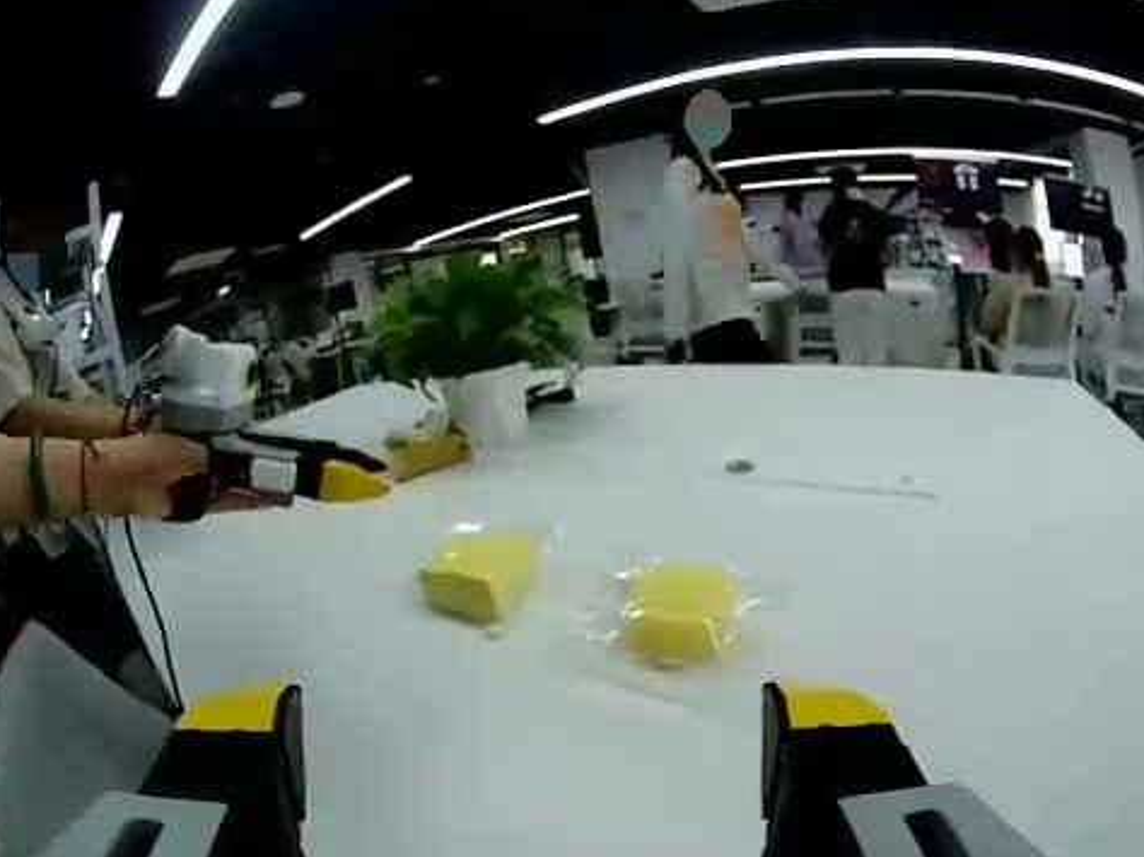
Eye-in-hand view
What distance is the plant at 467,319 from the camera at? Report lengths in millimetres. Return JSON.
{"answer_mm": 779}

How far is the dangling yellow silicone block at 476,578 from where the picture was taken? Report lengths in millimetres. Return JSON.
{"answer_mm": 413}

Okay, and how long is the plant at 467,319? Report lengths in millimetres. Return JSON.
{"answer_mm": 361}

